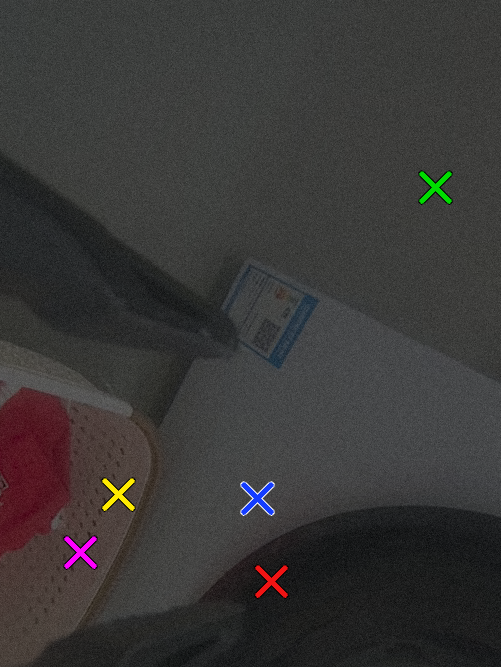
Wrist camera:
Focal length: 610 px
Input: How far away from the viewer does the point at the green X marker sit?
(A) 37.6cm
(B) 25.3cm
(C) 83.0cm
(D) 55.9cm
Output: (C) 83.0cm
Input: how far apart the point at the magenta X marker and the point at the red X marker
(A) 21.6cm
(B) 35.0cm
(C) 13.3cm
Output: (A) 21.6cm
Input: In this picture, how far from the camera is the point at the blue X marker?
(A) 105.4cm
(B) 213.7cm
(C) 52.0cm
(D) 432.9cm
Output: (C) 52.0cm
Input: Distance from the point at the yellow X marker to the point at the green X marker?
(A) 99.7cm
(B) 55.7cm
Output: (B) 55.7cm
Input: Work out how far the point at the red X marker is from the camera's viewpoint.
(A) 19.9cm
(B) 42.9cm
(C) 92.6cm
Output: (B) 42.9cm
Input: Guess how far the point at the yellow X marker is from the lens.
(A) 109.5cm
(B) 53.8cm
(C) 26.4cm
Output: (B) 53.8cm
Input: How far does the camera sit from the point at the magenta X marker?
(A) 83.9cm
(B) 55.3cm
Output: (B) 55.3cm
